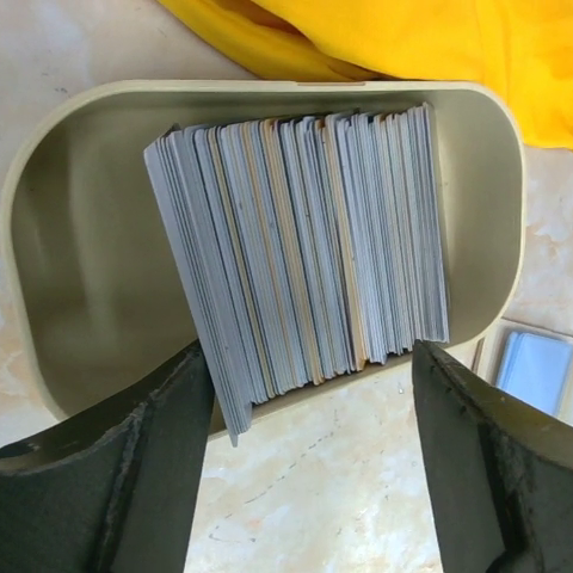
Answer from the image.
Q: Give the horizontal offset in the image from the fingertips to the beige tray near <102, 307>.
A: 6.9 centimetres to the left.
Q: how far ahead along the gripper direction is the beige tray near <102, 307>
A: Approximately 2.2 centimetres.
